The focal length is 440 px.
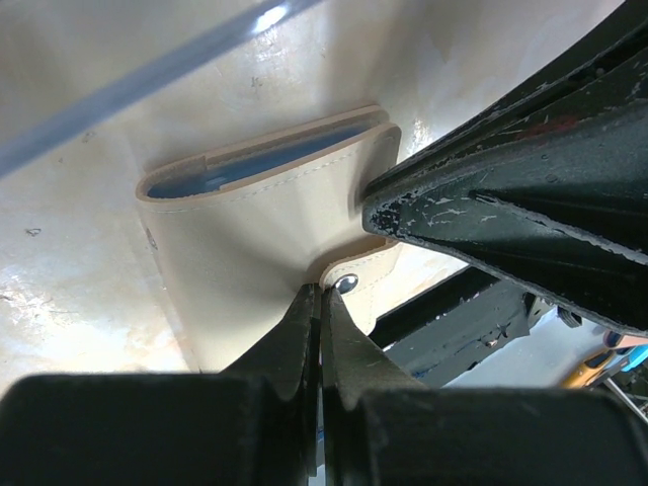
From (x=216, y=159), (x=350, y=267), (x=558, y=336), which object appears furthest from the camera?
(x=558, y=336)

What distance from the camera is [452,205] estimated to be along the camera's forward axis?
0.379ft

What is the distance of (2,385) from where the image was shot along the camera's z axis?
0.132m

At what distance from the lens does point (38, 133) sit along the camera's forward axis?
0.092m

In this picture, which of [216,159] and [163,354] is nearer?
[216,159]

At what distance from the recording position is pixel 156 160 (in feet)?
0.360

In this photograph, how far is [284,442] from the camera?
49mm

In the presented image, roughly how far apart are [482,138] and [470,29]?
50mm

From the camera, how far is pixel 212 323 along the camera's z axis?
13.7 centimetres

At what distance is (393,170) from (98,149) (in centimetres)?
7.7

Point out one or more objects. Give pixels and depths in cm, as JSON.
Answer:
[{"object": "beige card holder", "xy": [247, 233], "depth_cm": 11.5}]

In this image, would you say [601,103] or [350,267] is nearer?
[601,103]

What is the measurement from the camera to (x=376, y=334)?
249 millimetres

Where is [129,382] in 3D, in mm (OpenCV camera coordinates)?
(-15, 11, 33)

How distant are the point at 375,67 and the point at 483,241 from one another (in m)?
0.058

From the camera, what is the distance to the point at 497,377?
44.4cm

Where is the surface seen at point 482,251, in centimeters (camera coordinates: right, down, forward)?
(4.5, 0.2, 12.4)
